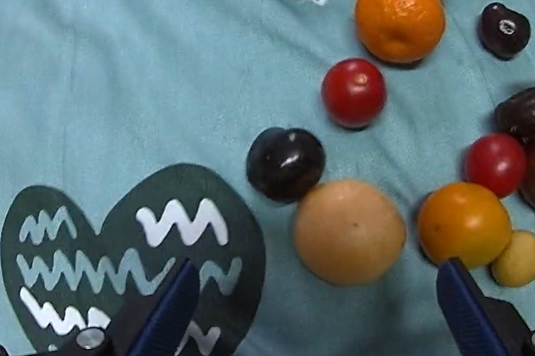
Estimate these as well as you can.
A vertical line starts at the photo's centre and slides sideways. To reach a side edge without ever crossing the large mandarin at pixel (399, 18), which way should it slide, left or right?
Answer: left
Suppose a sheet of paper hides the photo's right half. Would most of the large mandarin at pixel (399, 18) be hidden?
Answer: yes
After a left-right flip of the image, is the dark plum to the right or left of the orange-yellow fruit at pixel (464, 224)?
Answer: right
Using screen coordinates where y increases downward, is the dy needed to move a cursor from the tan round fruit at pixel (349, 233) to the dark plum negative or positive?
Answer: negative
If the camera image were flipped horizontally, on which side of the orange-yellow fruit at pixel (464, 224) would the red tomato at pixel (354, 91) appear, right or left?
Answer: right
